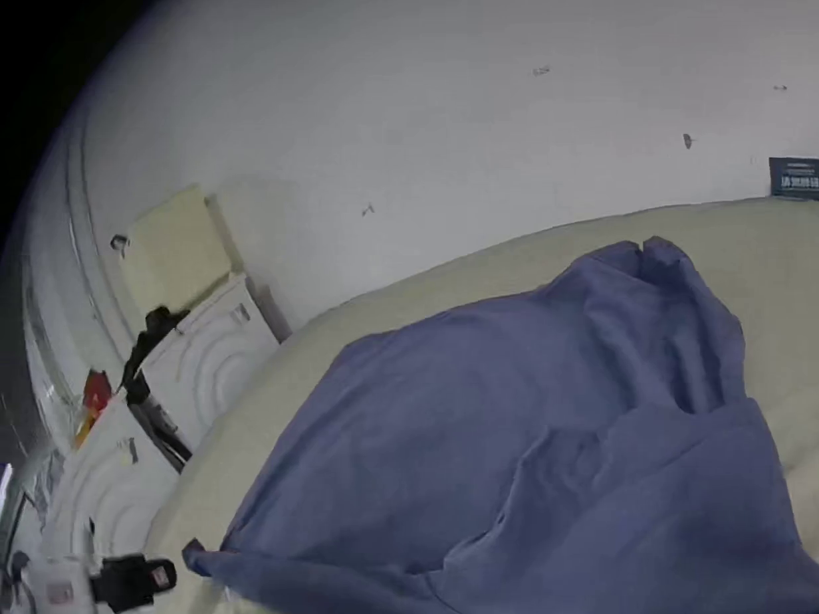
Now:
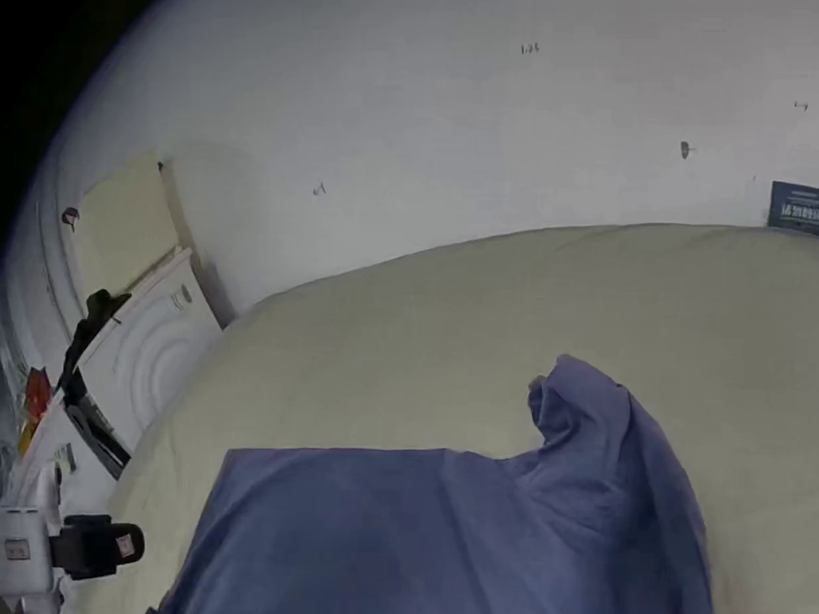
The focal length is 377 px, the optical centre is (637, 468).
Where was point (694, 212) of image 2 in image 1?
[703, 194]
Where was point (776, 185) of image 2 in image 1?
[772, 161]
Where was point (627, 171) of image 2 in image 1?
[639, 165]
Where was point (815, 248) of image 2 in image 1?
[816, 207]
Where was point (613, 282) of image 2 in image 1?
[639, 241]
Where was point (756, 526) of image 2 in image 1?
[768, 345]
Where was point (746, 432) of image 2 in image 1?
[754, 300]
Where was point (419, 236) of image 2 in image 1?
[463, 242]
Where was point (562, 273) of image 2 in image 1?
[595, 242]
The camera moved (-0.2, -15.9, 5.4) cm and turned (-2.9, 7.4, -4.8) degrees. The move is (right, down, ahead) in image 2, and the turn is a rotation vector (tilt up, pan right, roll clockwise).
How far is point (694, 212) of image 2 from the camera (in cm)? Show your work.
In image 1: (703, 194)
Lens distortion: too large to triangulate
Depth by eye ≈ 78.6 cm
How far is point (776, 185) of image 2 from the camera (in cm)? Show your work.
In image 1: (772, 161)
Lens distortion: too large to triangulate
Depth by eye ≈ 72.0 cm
